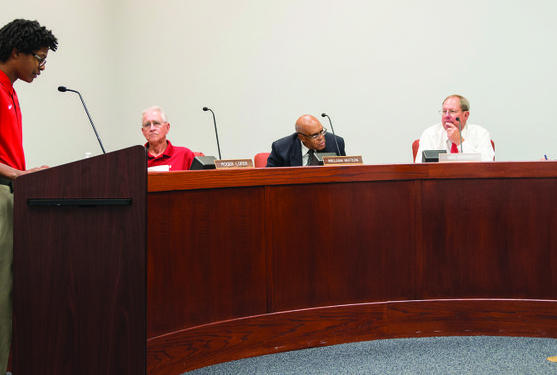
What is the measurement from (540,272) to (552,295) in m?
0.12

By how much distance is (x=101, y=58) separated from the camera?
5780 mm

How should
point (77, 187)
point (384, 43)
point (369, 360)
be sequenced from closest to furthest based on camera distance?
point (77, 187) → point (369, 360) → point (384, 43)

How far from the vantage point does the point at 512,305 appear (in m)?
2.97

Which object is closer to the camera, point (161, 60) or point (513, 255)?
point (513, 255)

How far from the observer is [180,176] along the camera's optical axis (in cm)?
255

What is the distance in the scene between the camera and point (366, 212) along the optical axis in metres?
2.97

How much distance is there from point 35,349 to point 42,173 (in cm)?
52

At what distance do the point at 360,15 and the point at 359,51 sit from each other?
0.29 meters

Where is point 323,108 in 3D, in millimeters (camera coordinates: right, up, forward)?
(378, 663, 5302)

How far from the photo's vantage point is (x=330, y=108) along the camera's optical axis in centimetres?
528

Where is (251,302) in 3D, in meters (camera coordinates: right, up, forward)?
(-0.12, -0.50, 2.79)

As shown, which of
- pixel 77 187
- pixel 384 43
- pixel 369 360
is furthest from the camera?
pixel 384 43

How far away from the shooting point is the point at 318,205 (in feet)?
9.57

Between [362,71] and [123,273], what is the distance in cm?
362

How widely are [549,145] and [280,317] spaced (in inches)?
115

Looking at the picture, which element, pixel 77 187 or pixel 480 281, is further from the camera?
pixel 480 281

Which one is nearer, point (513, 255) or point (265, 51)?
point (513, 255)

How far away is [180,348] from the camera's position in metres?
2.55

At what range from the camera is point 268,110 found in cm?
548

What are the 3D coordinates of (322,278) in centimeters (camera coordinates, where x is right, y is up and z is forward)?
(20, -42, 292)

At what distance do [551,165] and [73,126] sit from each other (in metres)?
3.97

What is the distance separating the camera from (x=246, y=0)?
5.48 metres
